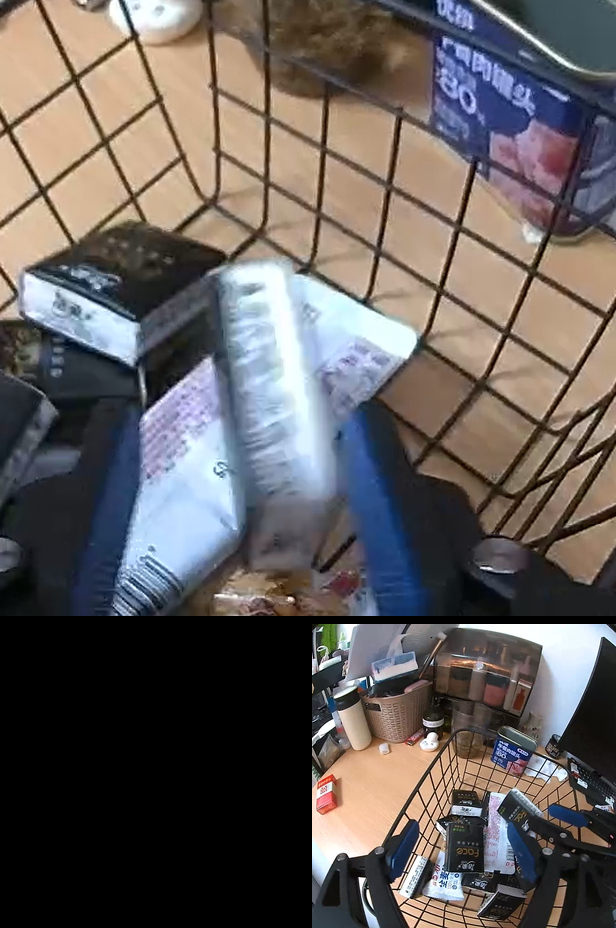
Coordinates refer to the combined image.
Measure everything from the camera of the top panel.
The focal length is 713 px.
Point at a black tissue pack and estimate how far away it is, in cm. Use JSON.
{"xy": [127, 286], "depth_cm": 22.2}
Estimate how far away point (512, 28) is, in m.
0.21
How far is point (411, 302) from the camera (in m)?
0.26
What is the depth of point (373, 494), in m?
0.10
